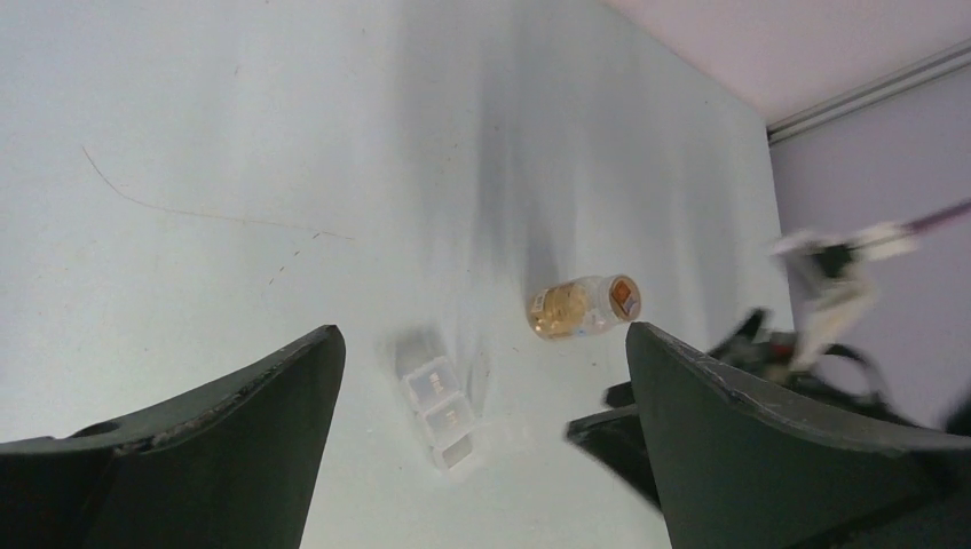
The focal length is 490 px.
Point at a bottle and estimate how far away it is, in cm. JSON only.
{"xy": [591, 303], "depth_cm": 39.3}
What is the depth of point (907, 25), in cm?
66.6
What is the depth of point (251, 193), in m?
0.330
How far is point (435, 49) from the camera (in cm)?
45.3
